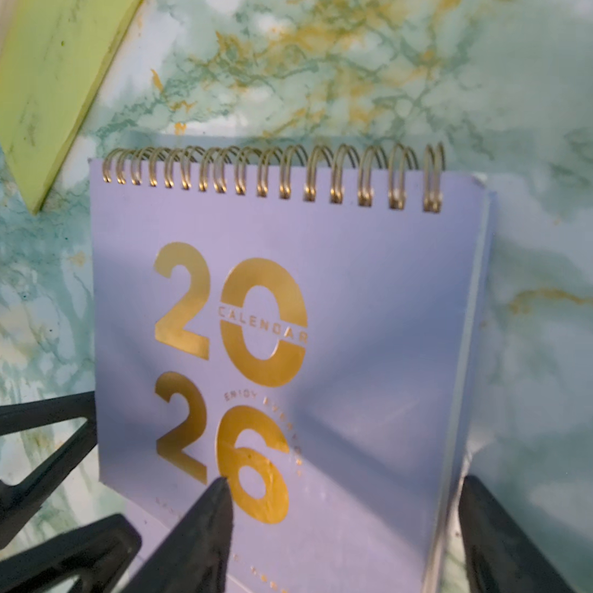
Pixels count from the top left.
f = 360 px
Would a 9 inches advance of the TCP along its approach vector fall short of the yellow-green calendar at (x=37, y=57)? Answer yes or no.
no
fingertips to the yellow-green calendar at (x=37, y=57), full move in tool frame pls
151 millimetres left, 104 millimetres up and 147 millimetres forward
